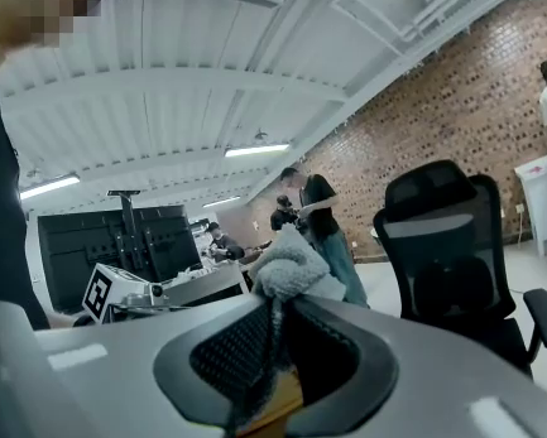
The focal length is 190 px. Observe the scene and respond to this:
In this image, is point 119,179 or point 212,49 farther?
point 119,179

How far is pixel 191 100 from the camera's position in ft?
6.262

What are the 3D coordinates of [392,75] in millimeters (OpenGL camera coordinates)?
(1588, 1900, -1863)

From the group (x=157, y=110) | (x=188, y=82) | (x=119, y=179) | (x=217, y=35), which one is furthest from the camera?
(x=119, y=179)

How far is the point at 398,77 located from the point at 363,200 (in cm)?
192.7

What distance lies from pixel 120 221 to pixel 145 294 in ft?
4.289

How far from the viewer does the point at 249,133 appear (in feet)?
10.116

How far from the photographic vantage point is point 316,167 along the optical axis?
11.936 ft

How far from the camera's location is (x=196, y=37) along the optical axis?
1159 millimetres

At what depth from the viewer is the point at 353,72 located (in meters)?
2.177

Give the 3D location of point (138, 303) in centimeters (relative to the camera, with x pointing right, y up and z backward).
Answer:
(-18.6, -12.0, -22.8)

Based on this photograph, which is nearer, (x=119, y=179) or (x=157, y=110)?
(x=157, y=110)

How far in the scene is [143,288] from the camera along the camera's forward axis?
251 millimetres

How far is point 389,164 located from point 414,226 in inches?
87.30

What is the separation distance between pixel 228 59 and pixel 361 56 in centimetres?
176.0

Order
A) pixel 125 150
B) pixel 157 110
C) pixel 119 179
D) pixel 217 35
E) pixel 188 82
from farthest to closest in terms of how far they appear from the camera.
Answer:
1. pixel 119 179
2. pixel 125 150
3. pixel 157 110
4. pixel 188 82
5. pixel 217 35

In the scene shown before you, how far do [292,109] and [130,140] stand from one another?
244.9cm

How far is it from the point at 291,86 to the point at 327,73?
618 mm

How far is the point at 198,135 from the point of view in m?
2.662

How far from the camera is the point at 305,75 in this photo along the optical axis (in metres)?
2.061

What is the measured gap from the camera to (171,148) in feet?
8.858

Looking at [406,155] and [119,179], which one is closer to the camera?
[406,155]

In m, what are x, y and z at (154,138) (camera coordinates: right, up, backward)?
(-1.691, 1.101, -2.318)
